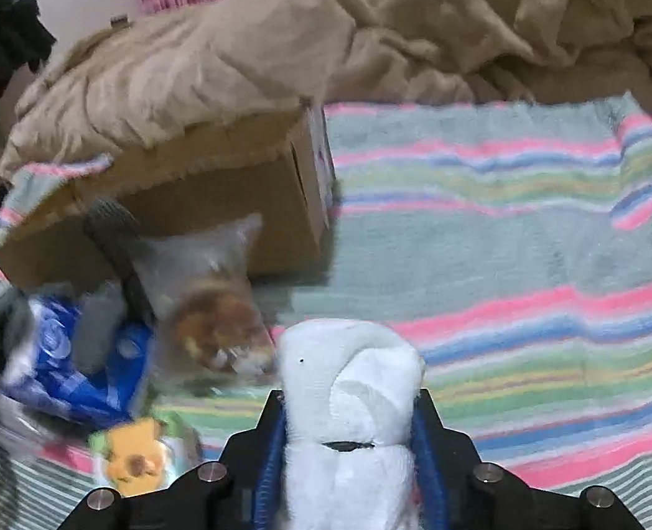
**Question:** Where in the image can you see the small yellow-and-green packet?
**Answer:** (137, 453)

**Question:** Looking at this photo, what's the depth of the point at (421, 179) in meters? No need to be exact. Digits only.
**Answer:** 0.27

**Question:** Locate a striped blanket with one point.
**Answer:** (572, 328)

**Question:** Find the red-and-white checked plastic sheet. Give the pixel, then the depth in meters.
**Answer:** Red-and-white checked plastic sheet not found

**Question:** Tell me whether the point at (414, 174) is closer to the camera than the point at (606, 460). True or false?
**Answer:** False

